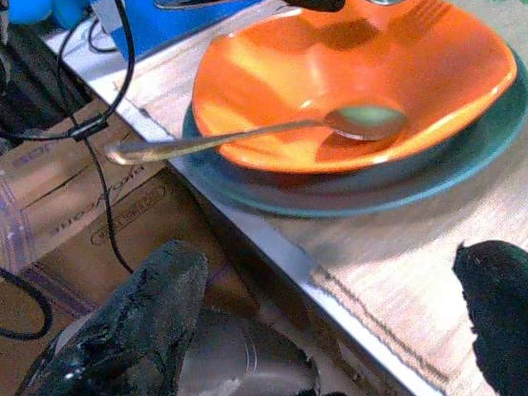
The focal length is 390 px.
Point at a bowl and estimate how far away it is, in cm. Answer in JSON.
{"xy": [418, 57], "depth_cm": 27.3}
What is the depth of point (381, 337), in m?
0.19
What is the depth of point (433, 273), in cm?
20.3
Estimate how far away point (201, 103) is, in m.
0.24
